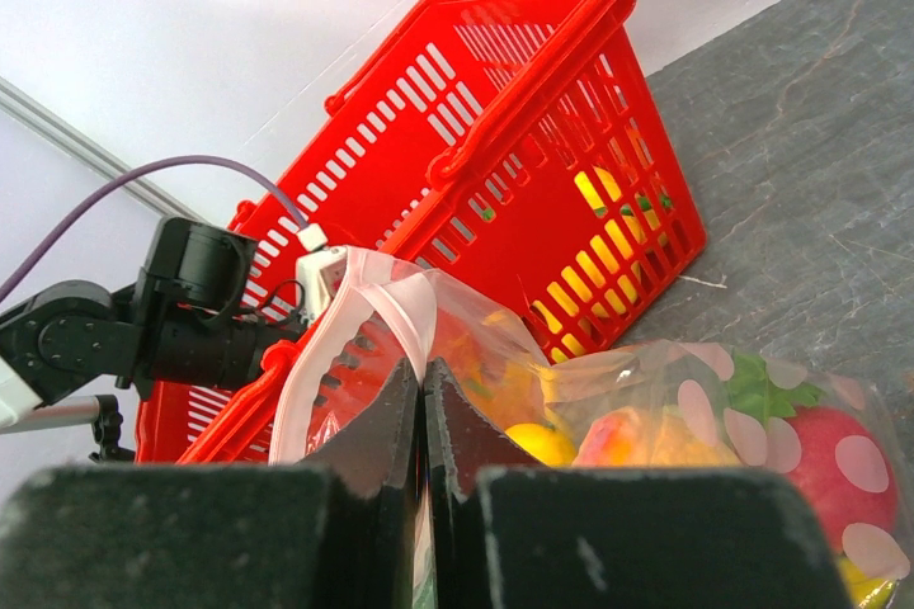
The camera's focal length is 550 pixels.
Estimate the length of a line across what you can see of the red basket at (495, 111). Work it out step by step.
Physical size ≈ 35.8 cm
Edge pixels: (369, 60), (704, 239)
Size in pixels = √((704 − 369)² + (239 − 60)²) = 380 px
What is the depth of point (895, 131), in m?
0.393
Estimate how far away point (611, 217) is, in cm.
37.5
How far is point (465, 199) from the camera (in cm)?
31.2
